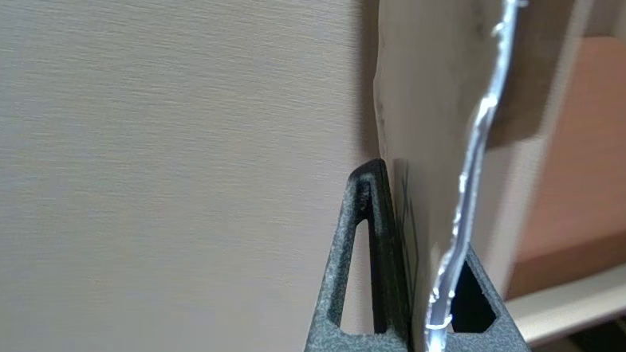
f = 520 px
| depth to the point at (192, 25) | 16.5 cm. |
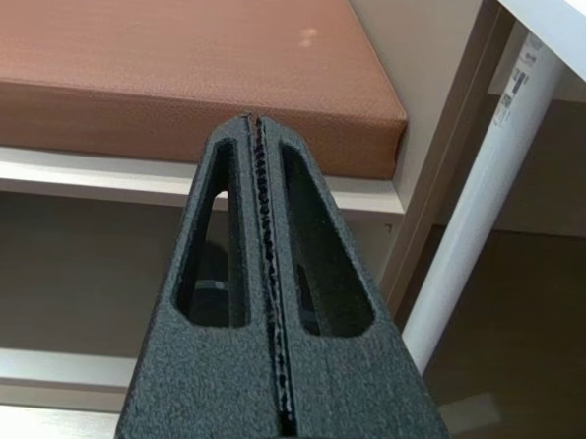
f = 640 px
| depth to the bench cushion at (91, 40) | 71.3 cm. |
